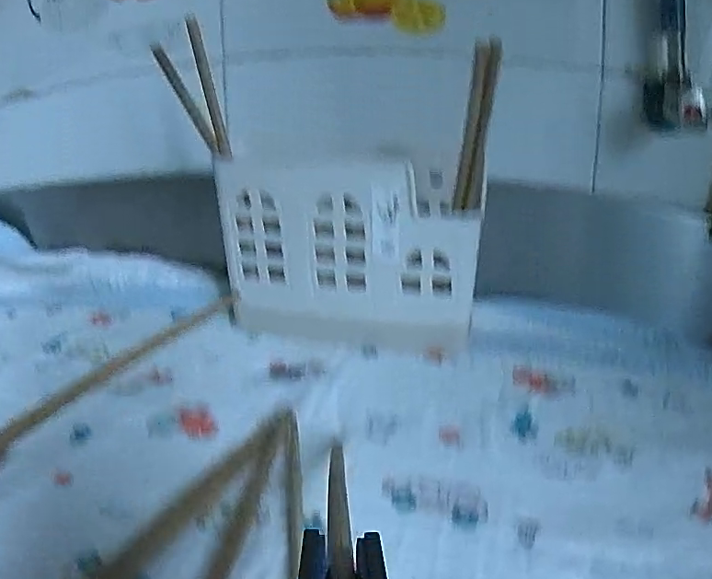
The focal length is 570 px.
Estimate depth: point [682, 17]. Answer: about 35.7 cm
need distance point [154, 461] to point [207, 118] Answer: about 24.3 cm
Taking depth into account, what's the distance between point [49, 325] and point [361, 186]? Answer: about 31.6 cm
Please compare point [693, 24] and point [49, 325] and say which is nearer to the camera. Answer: point [693, 24]
